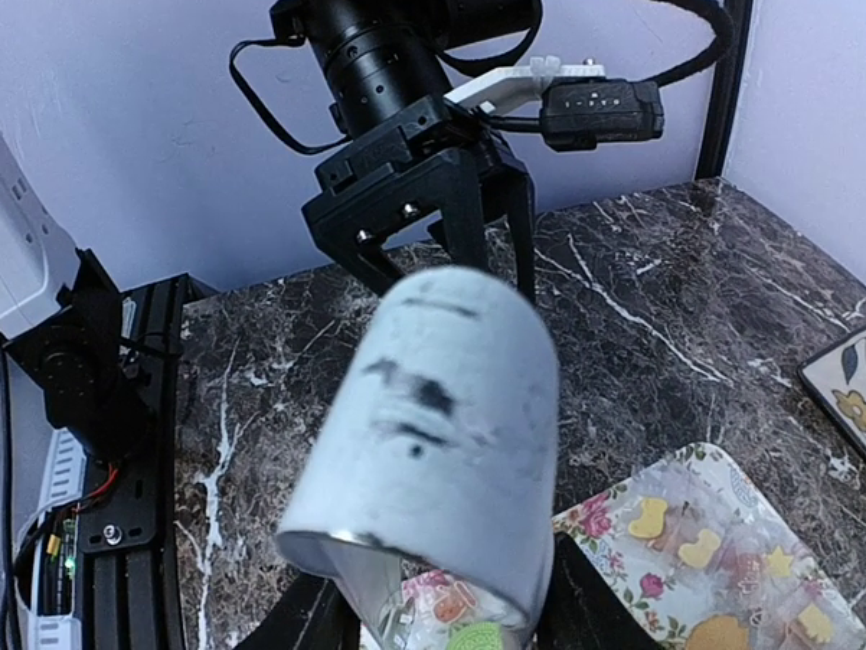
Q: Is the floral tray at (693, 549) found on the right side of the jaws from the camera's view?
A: yes
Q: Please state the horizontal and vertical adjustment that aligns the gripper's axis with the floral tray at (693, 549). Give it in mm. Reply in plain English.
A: The alignment correction needed for the floral tray at (693, 549) in the end effector's frame is 145 mm right and 148 mm down.
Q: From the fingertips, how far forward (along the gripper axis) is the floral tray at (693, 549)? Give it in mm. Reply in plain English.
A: Projected onto the approach axis, the distance from the fingertips to the floral tray at (693, 549) comes to 96 mm.
